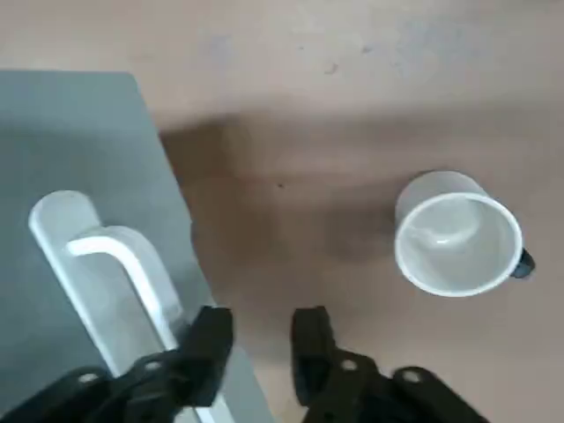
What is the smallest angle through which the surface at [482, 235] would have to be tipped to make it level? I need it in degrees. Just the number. 88
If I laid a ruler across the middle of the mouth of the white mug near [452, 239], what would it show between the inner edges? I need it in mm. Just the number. 86
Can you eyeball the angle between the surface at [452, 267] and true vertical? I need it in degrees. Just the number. 1
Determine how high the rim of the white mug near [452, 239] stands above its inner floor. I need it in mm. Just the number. 87
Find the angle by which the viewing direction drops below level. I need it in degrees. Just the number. 63
